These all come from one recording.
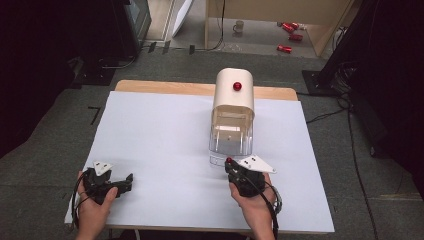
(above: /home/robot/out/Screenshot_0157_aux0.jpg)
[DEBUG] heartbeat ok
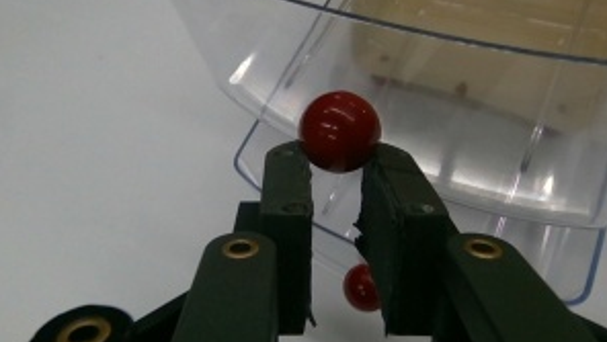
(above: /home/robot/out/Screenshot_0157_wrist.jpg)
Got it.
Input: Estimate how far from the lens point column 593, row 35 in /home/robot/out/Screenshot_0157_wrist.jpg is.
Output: 258 millimeters.
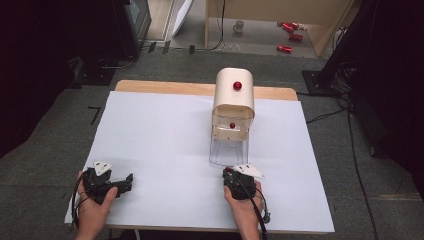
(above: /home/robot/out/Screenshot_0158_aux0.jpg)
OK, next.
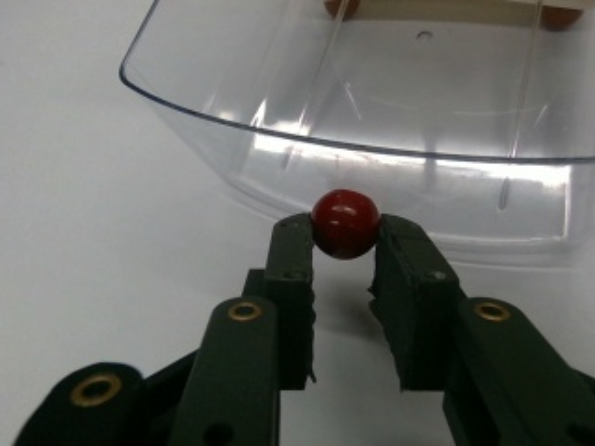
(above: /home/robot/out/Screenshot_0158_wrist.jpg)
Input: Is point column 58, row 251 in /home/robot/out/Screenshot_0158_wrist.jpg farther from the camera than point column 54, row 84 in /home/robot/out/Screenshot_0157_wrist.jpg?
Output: No.
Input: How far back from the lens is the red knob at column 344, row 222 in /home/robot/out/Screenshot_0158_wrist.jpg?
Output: 94 millimeters.
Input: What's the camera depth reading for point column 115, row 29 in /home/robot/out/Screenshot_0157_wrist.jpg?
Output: 334 millimeters.
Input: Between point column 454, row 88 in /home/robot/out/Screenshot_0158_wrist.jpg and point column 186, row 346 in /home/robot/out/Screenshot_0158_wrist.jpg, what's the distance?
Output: 136 millimeters.
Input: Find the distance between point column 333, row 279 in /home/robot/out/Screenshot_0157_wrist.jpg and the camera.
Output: 198 millimeters.
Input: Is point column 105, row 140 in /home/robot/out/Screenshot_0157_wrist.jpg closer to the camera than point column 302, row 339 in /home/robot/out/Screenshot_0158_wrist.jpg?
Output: No.
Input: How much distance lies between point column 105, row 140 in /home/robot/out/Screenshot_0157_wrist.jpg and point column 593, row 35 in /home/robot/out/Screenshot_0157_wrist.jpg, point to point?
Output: 295 millimeters.
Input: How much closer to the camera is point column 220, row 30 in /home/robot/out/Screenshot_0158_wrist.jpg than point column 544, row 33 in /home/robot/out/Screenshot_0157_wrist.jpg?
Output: 50 millimeters.
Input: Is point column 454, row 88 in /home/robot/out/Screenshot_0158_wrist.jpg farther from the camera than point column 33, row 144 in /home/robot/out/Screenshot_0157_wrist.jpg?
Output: No.
